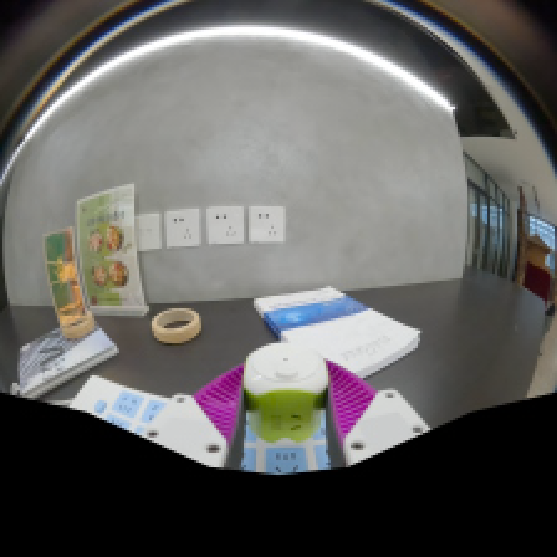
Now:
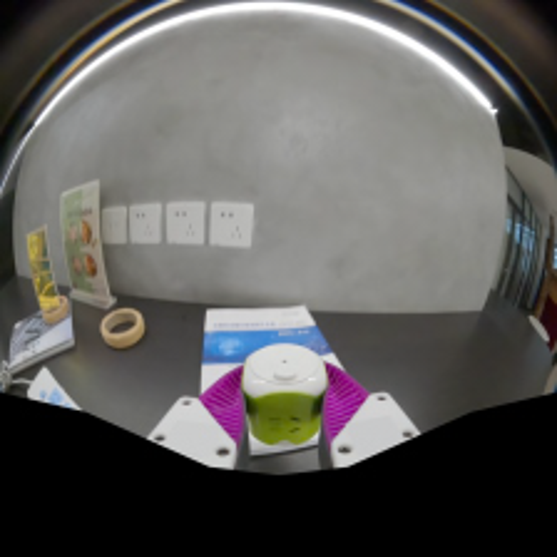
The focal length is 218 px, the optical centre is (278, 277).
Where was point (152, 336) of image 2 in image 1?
[208, 329]
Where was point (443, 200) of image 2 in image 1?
[417, 191]
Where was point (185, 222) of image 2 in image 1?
[225, 224]
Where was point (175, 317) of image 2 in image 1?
[223, 311]
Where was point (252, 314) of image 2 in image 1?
[294, 296]
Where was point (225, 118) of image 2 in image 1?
[254, 136]
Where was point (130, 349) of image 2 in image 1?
[191, 342]
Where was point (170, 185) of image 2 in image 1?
[209, 191]
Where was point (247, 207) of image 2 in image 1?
[279, 208]
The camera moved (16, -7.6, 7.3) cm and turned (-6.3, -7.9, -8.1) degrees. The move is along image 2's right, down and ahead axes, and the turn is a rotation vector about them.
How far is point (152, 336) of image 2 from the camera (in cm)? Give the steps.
Match in image 1: (208, 329)
Lens distortion: too large to triangulate
Depth ≈ 36.0 cm
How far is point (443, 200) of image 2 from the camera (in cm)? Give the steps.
Match in image 1: (417, 191)
Lens distortion: too large to triangulate
Depth ≈ 41.1 cm
